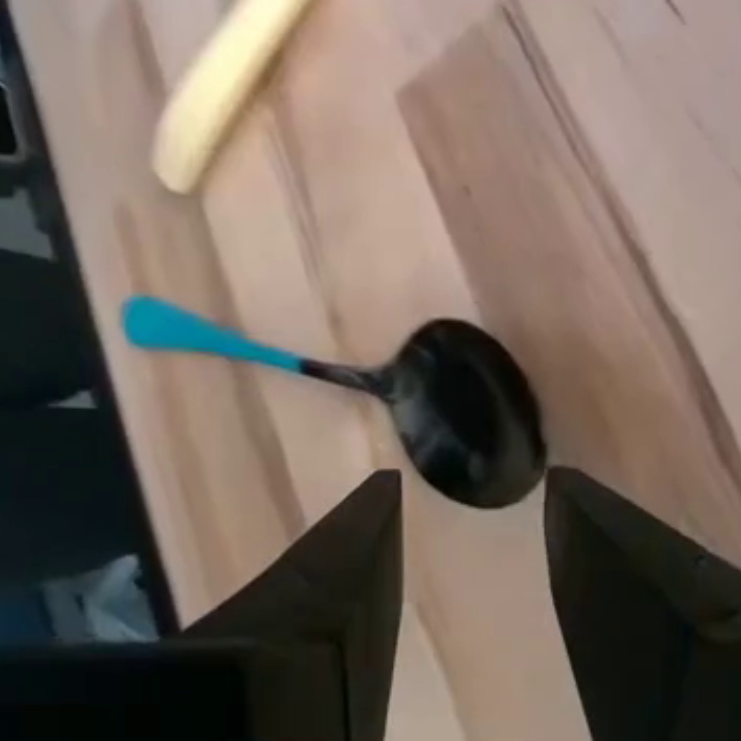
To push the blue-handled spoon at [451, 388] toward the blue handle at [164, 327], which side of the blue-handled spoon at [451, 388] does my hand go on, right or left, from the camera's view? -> right
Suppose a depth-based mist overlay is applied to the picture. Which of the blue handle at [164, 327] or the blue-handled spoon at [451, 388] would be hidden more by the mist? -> the blue handle
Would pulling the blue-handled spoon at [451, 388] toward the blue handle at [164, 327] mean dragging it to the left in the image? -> yes
